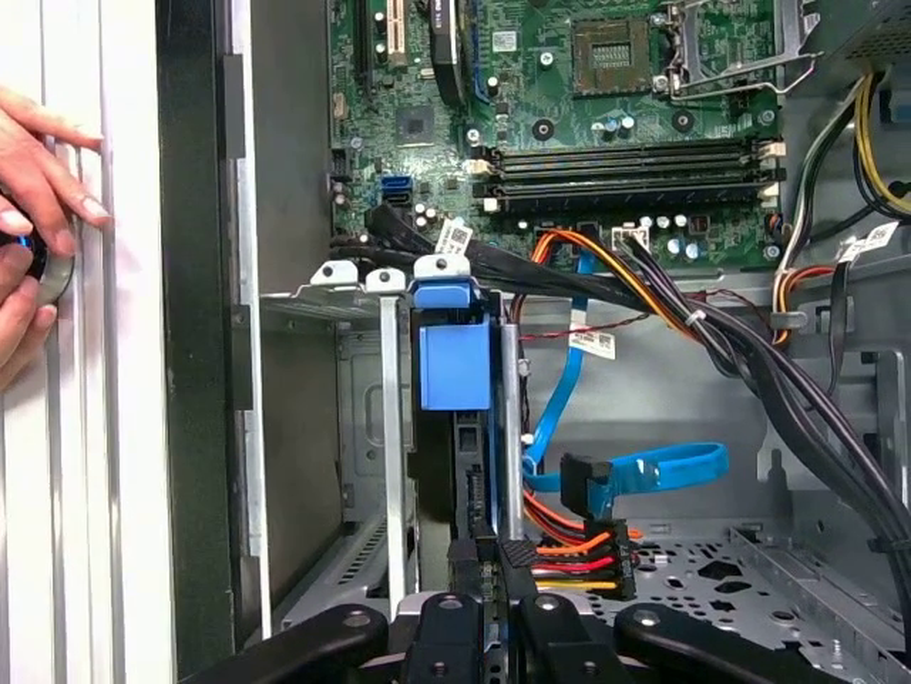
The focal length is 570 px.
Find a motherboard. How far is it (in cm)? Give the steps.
Position in the image: (514, 120)
Endpoints: (332, 134), (779, 134)
Span in the image = 779 − 332 = 447 px
Real span ≈ 24.5 cm
Distance = focal length × real span / span in the image = 570 × 24.5 / 447 = 31.2 cm
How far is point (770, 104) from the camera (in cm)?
30.0
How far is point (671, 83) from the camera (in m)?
0.303
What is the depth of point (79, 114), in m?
0.359
